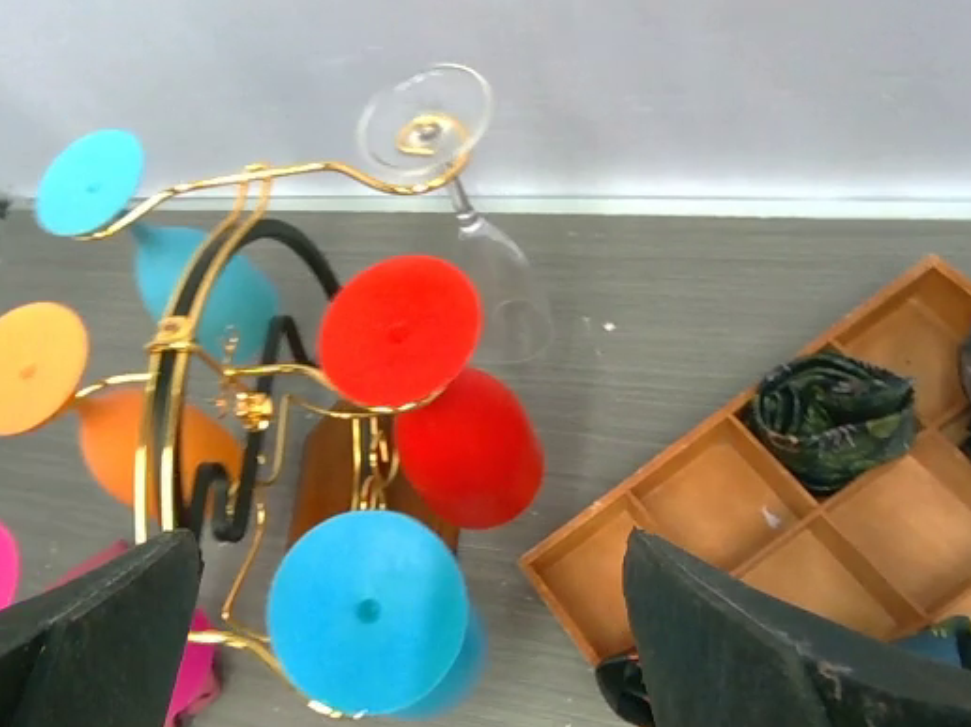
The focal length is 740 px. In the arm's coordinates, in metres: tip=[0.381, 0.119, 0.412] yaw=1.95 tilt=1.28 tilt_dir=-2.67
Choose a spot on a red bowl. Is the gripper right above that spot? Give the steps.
Red bowl: pixel (472, 459)
Spot straight below the gripper: (575, 701)
Offset right in the picture ≈ -0.028 m
Offset up in the picture ≈ 0.107 m
Picture right, in the arm's axes = (cos(yaw), sin(yaw)) = (cos(1.95), sin(1.95)) = (-0.370, 0.929)
Picture up, in the arm's axes = (-sin(yaw), cos(yaw)) = (-0.929, -0.370)
Move = offset right · picture right + offset up · picture up = -0.028 · (-0.370, 0.929) + 0.107 · (-0.929, -0.370) = (-0.089, -0.066) m
Goal = tip + move = (0.381, 0.119) + (-0.089, -0.066) = (0.292, 0.053) m
Distance to move = √((-0.089)² + (-0.066)²) = 0.111 m
Lined up (within 0.02 m)? 0.111 ≥ 0.02, so no
